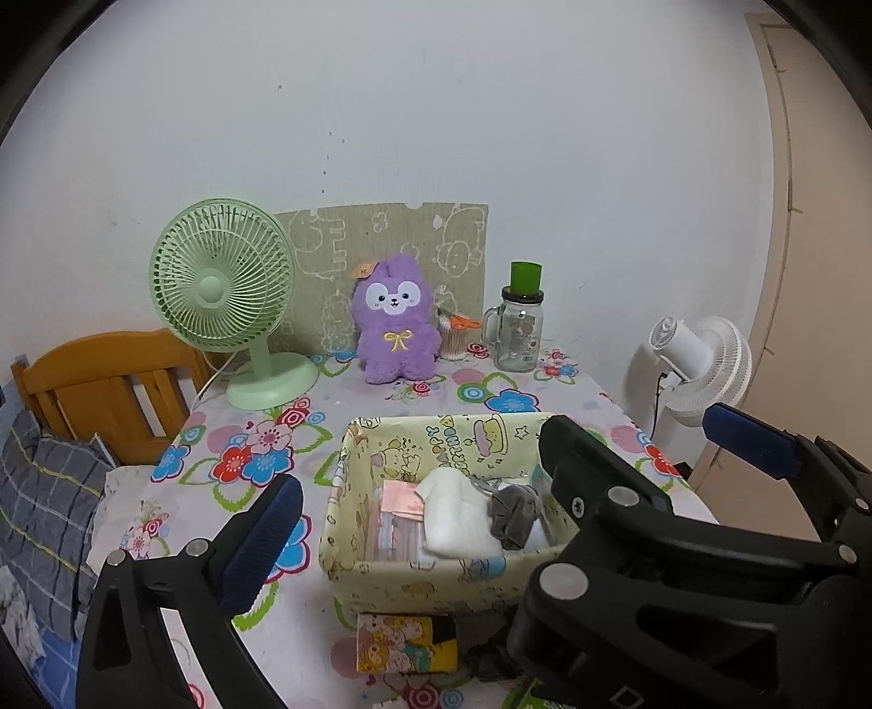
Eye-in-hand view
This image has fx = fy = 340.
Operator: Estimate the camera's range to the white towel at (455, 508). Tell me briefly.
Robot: Close to 26.7 cm.
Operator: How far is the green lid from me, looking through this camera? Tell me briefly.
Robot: Close to 50.0 cm.
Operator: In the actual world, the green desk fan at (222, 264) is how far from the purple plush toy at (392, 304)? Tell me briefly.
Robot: approx 27.1 cm
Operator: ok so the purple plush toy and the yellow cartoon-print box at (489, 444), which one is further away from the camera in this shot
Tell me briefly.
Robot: Probably the purple plush toy.
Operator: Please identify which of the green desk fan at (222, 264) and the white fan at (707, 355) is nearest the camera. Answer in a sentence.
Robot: The green desk fan is in front.
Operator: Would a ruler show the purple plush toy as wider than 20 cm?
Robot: no
